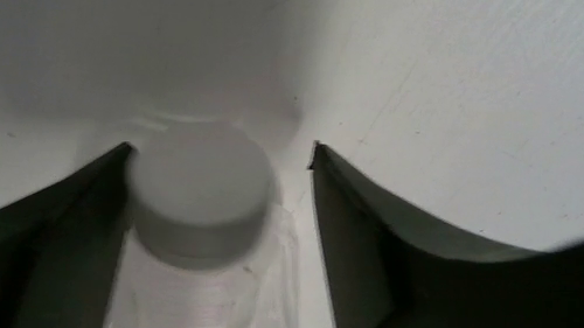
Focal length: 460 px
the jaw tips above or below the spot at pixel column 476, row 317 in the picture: Above.
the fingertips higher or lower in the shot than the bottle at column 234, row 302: Higher.
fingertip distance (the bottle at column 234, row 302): 117 millimeters.
